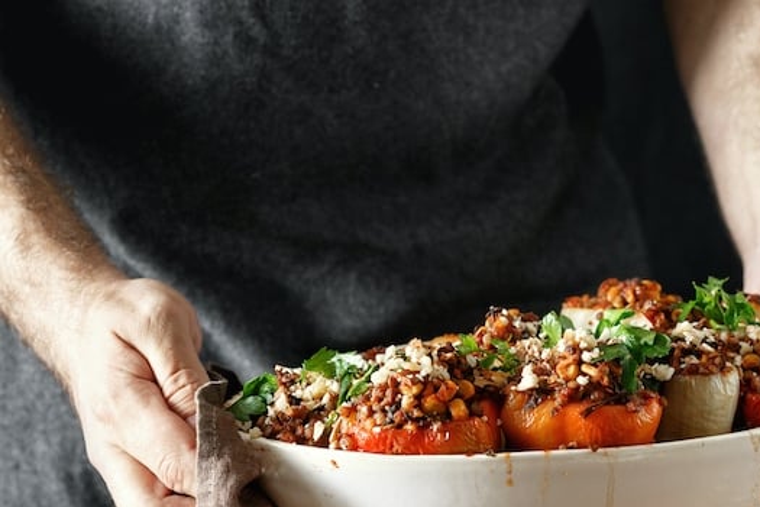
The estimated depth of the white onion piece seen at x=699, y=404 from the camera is 96.0 cm.
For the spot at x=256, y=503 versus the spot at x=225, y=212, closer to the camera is the spot at x=256, y=503.
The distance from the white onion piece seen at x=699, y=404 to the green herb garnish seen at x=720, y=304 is 9.6 cm.
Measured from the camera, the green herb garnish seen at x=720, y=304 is 104.1 cm away.
